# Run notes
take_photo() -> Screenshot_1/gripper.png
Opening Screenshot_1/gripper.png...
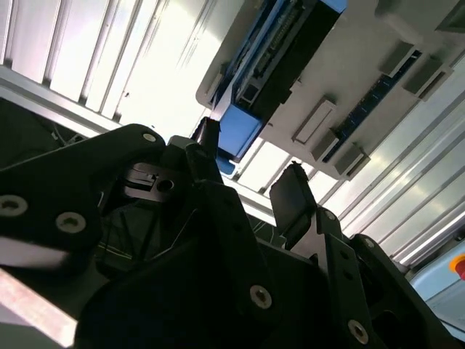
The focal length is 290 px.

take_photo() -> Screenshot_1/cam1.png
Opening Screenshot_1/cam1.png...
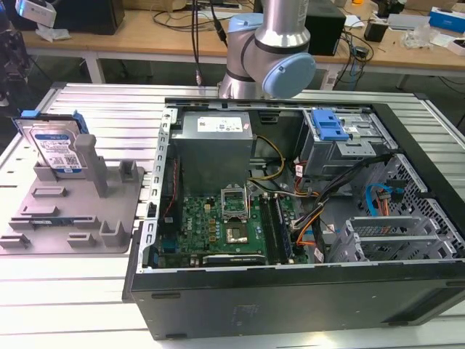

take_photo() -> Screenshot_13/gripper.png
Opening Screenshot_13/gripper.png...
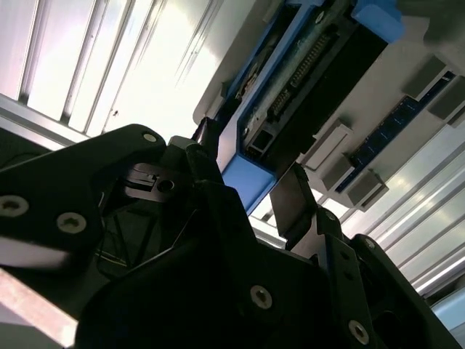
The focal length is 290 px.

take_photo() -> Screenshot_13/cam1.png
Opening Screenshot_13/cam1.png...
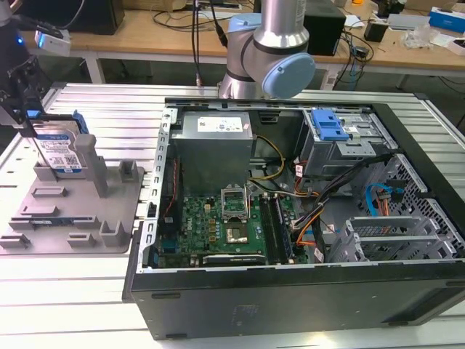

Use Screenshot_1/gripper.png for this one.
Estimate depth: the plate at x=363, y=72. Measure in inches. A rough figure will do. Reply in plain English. I'd estimate 11 inches.
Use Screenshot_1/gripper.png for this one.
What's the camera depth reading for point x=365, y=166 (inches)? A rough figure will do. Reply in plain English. The depth is 14 inches.
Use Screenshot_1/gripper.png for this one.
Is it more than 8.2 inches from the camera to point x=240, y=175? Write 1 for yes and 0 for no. 1
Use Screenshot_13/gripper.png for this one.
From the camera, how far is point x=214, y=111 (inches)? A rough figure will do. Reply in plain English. It's roughly 10 inches from the lens.
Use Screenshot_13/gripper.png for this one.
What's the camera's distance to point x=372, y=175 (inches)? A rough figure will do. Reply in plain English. Roughly 12 inches from the viewpoint.
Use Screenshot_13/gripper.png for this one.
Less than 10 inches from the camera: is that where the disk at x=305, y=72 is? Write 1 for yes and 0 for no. 1
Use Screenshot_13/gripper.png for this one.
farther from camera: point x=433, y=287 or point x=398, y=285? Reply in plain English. Point x=433, y=287 is deeper.
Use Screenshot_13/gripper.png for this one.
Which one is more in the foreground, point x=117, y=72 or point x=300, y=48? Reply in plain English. Point x=300, y=48, I think.
